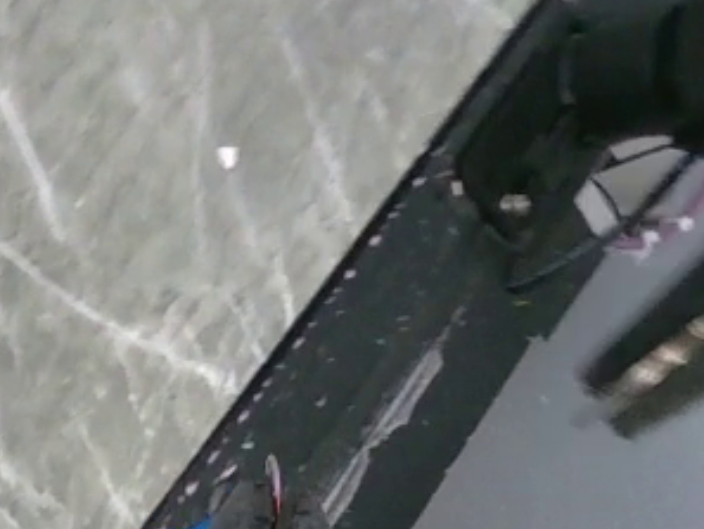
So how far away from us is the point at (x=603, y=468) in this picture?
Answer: 23.1 in
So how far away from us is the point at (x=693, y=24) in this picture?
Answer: 18.1 in
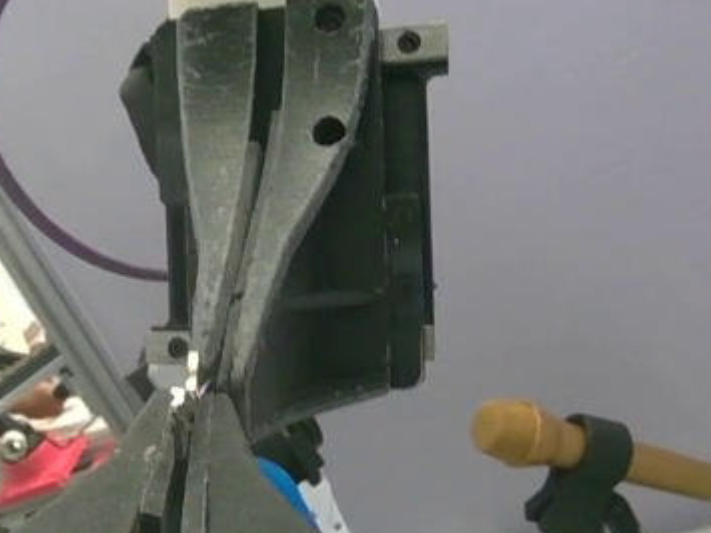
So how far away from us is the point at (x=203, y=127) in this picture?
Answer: 8.2 in
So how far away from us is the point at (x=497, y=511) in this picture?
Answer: 37.4 in
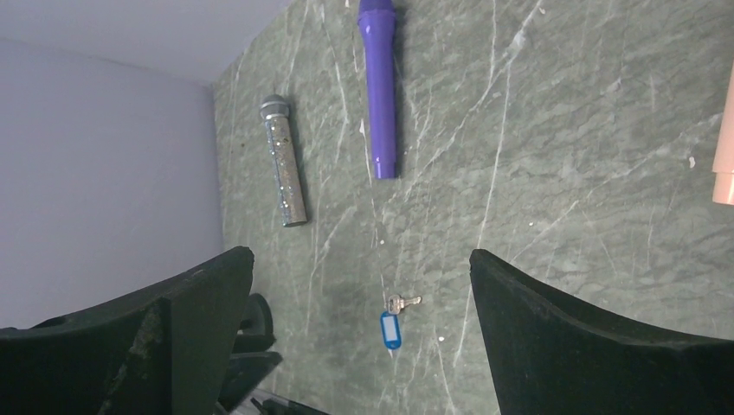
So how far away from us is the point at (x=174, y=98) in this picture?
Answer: 35.1 in
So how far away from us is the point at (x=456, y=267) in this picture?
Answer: 16.6 in
